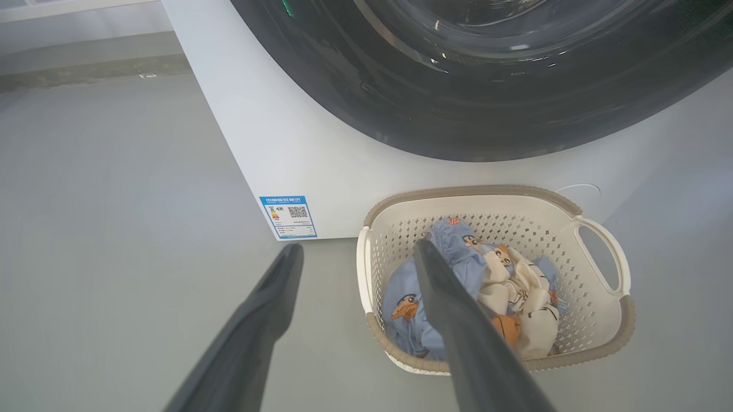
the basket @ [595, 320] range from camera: 306 mm
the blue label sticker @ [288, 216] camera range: 463 mm
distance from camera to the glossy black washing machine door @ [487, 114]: 267 mm
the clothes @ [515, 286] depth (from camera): 347 mm
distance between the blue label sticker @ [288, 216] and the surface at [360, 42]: 301 mm
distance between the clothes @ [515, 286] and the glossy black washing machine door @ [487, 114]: 218 mm
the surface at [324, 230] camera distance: 491 mm
